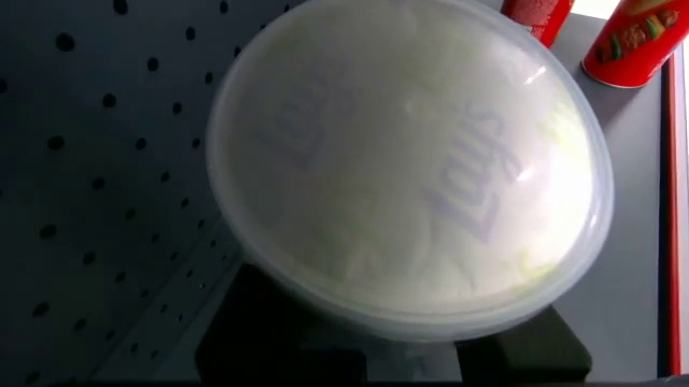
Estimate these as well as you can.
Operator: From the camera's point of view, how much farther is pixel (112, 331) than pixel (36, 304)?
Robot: approx. 0.043 m
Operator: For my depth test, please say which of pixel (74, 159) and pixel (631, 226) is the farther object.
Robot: pixel (631, 226)
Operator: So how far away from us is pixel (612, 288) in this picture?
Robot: approx. 0.236 m
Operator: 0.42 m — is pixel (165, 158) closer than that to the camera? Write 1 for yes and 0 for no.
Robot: 1
